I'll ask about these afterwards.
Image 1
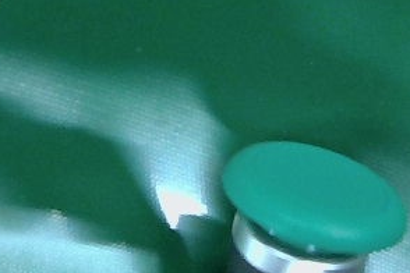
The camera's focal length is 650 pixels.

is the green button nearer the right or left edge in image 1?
Right.
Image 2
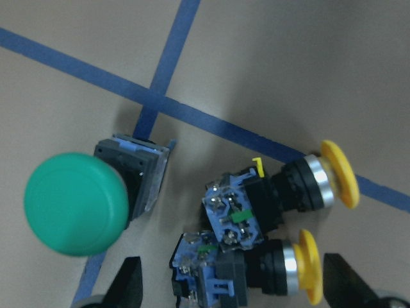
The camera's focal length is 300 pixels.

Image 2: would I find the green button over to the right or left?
Left.
